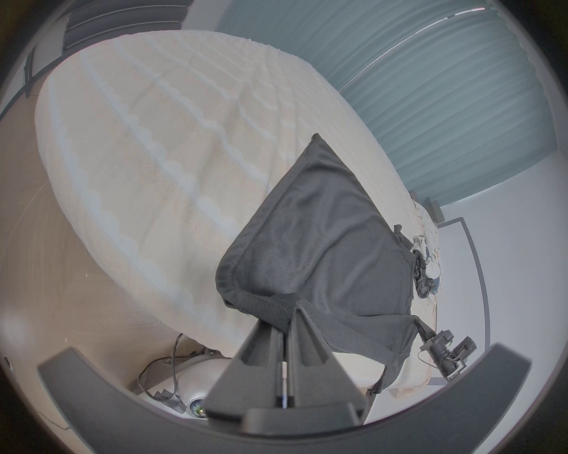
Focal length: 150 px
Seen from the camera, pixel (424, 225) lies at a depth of 106.1 cm.
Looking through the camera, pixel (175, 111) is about 13.5 cm away.
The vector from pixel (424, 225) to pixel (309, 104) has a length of 139.4 cm.
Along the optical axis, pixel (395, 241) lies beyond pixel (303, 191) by 21.6 cm.
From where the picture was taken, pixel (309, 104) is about 38.2 cm away.
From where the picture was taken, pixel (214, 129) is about 16.1 cm away.
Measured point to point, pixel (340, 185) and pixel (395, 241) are 31.8 cm apart.
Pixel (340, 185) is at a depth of 28.8 cm.
